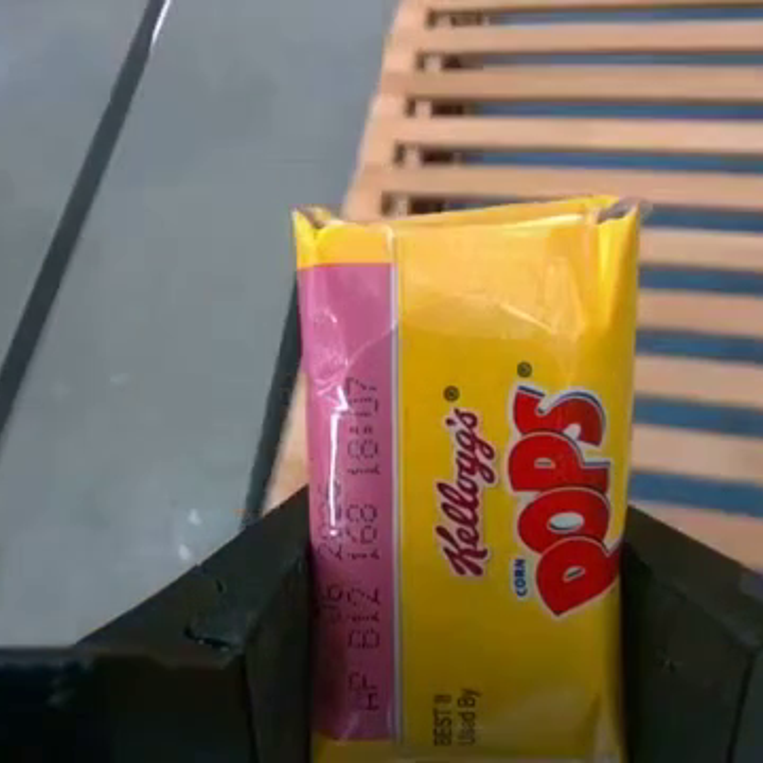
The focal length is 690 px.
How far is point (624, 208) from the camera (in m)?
0.079
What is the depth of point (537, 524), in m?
0.077
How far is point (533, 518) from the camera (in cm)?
7.7
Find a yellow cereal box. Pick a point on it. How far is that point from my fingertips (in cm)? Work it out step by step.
Where the fingertips would meet: pixel (450, 508), depth ≈ 11.0 cm
Yellow cereal box: pixel (469, 306), depth ≈ 7.7 cm
Ahead = object depth - fingertip depth = 7.7 - 11.0 = -3.3 cm
Right of the fingertips ≈ -0.1 cm
Down from the fingertips ≈ -2.8 cm
Straight-line distance = sqrt(ahead^2 + right^2 + down^2) = sqrt((-3.3)^2 + (-0.1)^2 + (-2.8)^2) = 4.3 cm
